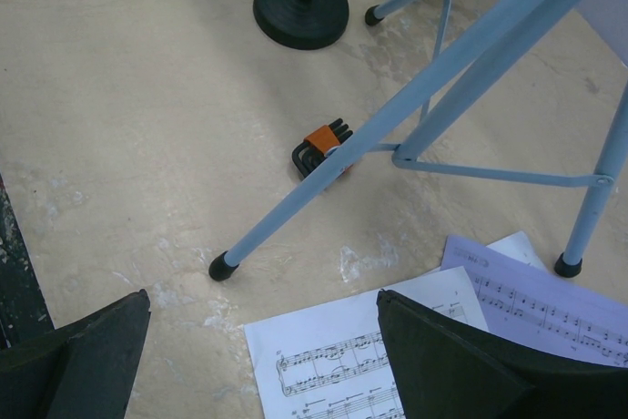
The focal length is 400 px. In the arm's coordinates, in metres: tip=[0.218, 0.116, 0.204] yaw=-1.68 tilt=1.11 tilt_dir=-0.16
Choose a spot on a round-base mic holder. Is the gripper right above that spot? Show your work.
Round-base mic holder: at (300, 9)
Spot straight below the gripper: (237, 334)
Offset right in the picture ≈ 0.061 m
Offset up in the picture ≈ 0.338 m
Picture right, in the arm's axes = (cos(yaw), sin(yaw)) = (cos(-1.68), sin(-1.68)) = (-0.109, -0.994)
Picture up, in the arm's axes = (-sin(yaw), cos(yaw)) = (0.994, -0.109)
Move = offset right × picture right + offset up × picture up = 0.061 × (-0.109, -0.994) + 0.338 × (0.994, -0.109) = (0.329, -0.097) m
New position = tip + move = (0.218, 0.116) + (0.329, -0.097) = (0.547, 0.019) m
Distance to move = √(0.329² + (-0.097)²) = 0.343 m
Lined up (within 0.02 m)? 0.343 ≥ 0.02, so no
